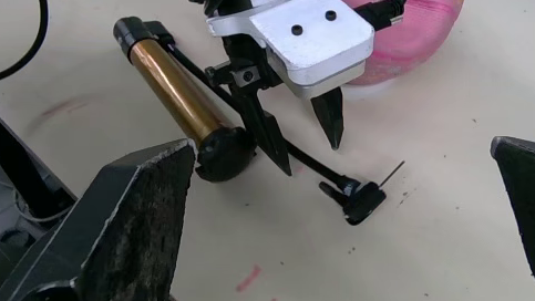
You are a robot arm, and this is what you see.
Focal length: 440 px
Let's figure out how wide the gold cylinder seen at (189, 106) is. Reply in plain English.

A grasp on the gold cylinder seen at (189, 106) requires a jaw opening of about 0.028m.

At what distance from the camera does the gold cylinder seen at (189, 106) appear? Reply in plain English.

Along the camera's viewing axis, the gold cylinder seen at (189, 106) is 0.315m out.

